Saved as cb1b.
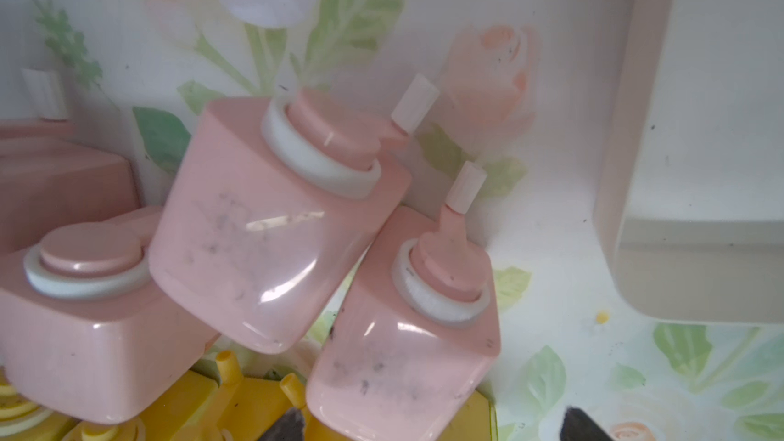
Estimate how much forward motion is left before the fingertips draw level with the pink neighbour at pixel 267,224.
13 millimeters
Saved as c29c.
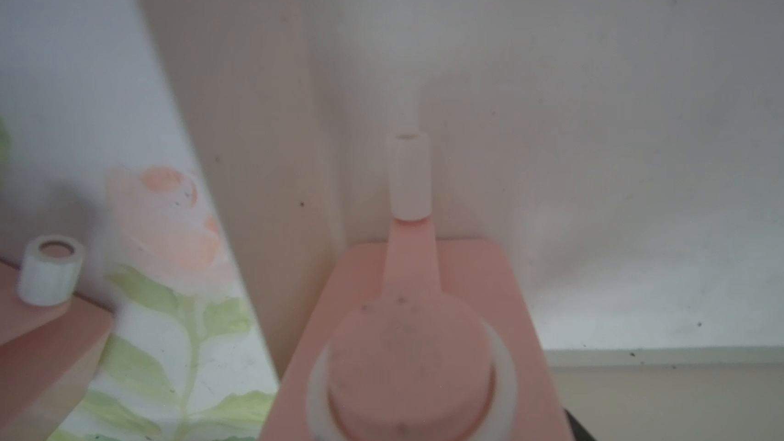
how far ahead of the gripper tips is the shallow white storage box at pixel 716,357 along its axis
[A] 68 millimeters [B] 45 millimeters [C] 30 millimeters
B
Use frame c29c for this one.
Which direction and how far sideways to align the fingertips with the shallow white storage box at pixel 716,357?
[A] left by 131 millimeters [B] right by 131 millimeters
B
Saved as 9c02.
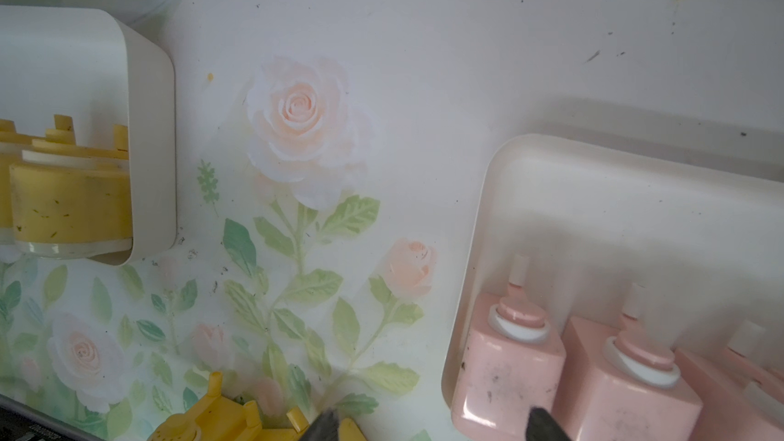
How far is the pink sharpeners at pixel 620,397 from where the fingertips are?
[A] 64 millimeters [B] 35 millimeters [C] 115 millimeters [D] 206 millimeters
C
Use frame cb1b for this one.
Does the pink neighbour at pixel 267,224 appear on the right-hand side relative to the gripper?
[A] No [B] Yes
A
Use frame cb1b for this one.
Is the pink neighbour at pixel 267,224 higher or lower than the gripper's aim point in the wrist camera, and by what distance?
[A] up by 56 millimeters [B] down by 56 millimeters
A
